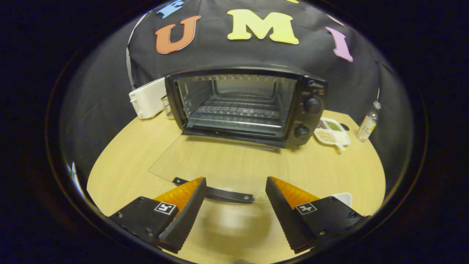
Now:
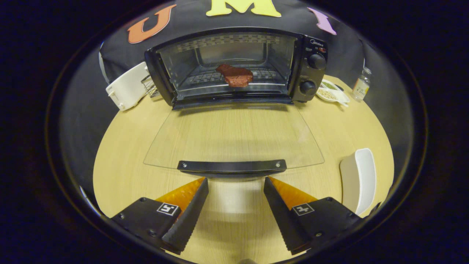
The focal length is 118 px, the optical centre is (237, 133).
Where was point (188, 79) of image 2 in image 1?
[200, 107]
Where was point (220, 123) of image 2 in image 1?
[217, 155]
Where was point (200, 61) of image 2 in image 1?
[215, 90]
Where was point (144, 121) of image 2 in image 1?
[157, 135]
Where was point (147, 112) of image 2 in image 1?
[161, 127]
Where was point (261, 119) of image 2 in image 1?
[251, 157]
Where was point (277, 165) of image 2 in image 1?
[246, 198]
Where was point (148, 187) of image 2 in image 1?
[147, 189]
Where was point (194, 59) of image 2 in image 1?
[210, 88]
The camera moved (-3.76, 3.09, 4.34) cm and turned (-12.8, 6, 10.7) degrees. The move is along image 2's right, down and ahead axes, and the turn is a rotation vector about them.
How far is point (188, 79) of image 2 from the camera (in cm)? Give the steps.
Same point in image 1: (200, 107)
Lens distortion: too large to triangulate
Depth ≈ 27.2 cm
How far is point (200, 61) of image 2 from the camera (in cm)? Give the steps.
Same point in image 1: (215, 90)
Lens distortion: too large to triangulate
Depth ≈ 33.4 cm
